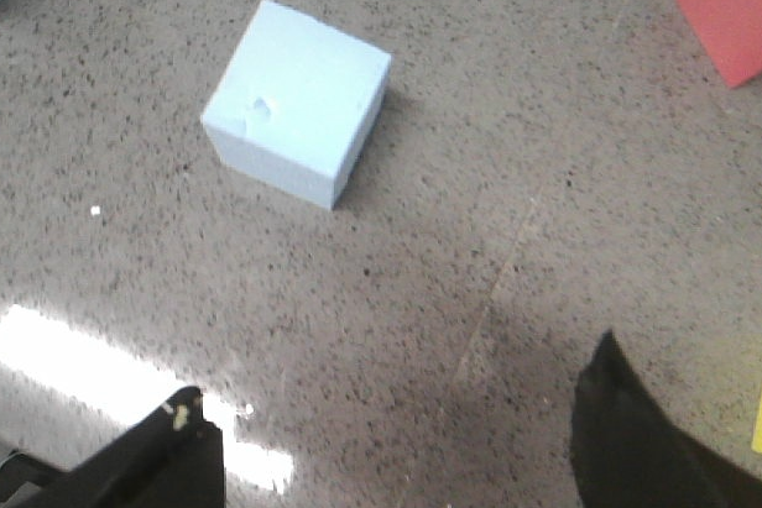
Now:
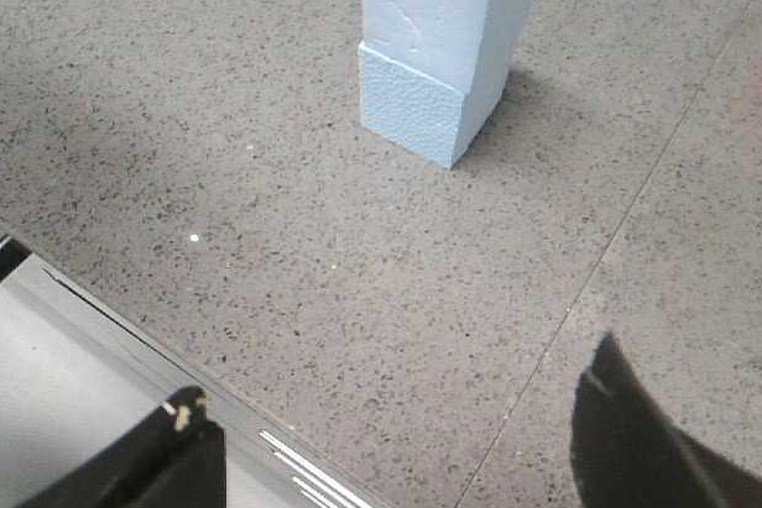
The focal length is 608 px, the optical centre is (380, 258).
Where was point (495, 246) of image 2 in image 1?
[385, 298]
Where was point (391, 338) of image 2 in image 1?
[288, 418]
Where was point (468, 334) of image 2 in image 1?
[365, 401]
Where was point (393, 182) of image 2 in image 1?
[271, 234]
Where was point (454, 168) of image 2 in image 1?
[336, 208]
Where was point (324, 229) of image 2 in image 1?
[201, 304]
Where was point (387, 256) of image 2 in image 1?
[274, 327]
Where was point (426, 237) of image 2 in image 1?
[313, 298]
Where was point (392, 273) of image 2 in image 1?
[282, 346]
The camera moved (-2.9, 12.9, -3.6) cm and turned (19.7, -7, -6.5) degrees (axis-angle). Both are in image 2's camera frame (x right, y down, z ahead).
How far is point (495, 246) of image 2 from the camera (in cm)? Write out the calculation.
In image 1: (385, 298)
Lens distortion: small
Corrected for the turn = (385, 298) rotated by (-19.7, 7, 6.5) degrees = (446, 528)
Shift in y = 528 - 246 = 282 px
Pixels from centre = 528 - 258 = 270 px
Depth = (focal length · move down - pixels from centre · move ahead) / shift = (608 · 12.9 - 270 · (-3.6)) / 282 = (7843.2 - (-972)) / 282 = 8815.2 / 282 = 31.3 cm
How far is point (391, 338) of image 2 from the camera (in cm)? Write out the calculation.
In image 1: (288, 418)
Lens distortion: small
Corrected for the turn = (288, 418) rotated by (-19.7, 7, 6.5) degrees = (321, 660)
Shift in y = 660 - 338 = 322 px
Pixels from centre = 660 - 258 = 402 px
Depth = (focal length · move down - pixels from centre · move ahead) / shift = (608 · 12.9 - 402 · (-3.6)) / 322 = (7843.2 - (-1447.2)) / 322 = 9290.4 / 322 = 28.9 cm
